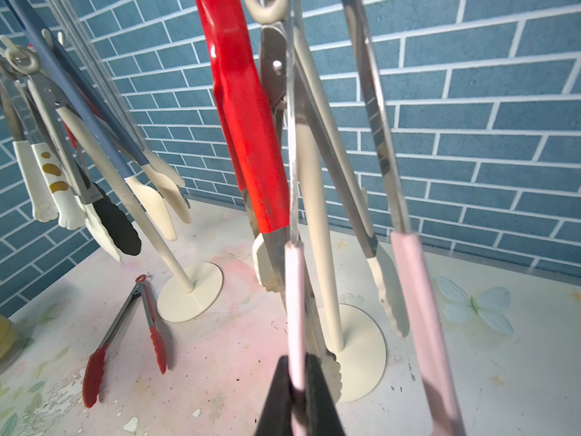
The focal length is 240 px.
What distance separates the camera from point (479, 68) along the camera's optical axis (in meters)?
0.317

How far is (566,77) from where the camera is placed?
0.279 meters

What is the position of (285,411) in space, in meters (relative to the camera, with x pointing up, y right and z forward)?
(-0.050, -0.001, 0.066)

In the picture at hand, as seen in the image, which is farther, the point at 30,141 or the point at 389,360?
the point at 389,360

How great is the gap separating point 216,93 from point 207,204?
2.234 feet

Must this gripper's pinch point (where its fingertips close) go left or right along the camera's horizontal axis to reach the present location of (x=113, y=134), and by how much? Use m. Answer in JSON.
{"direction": "left", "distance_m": 0.231}

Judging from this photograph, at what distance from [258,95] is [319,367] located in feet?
0.389

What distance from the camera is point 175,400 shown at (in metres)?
0.374

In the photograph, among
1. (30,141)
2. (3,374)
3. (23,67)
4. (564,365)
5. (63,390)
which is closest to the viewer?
(23,67)

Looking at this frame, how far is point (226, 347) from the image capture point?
42.0 cm

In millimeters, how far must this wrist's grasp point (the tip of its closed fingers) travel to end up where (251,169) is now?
94

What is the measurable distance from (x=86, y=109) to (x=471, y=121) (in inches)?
19.69

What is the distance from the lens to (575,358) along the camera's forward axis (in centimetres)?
31.8

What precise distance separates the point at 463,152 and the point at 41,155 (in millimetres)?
560

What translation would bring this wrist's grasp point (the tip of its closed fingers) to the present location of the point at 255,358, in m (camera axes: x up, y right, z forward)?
(-0.163, -0.059, 0.304)

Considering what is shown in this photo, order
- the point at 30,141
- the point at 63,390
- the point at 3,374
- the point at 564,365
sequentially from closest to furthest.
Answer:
the point at 30,141, the point at 564,365, the point at 63,390, the point at 3,374

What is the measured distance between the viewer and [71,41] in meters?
0.638

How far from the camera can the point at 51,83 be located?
27.9cm

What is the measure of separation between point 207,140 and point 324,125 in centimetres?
61.0

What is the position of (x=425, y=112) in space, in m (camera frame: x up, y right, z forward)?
(0.150, 0.206, 0.378)

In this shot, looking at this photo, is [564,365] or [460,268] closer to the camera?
[564,365]

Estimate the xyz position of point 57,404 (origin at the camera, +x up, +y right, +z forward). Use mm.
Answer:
(-292, -390, 402)

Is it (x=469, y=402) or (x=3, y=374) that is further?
(x=3, y=374)

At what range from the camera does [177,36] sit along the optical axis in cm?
52.8

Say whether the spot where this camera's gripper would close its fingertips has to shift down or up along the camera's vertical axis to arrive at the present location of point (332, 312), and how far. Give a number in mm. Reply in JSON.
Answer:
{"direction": "down", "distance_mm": 57}

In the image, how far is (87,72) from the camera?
0.677m

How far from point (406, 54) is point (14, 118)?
49.1 centimetres
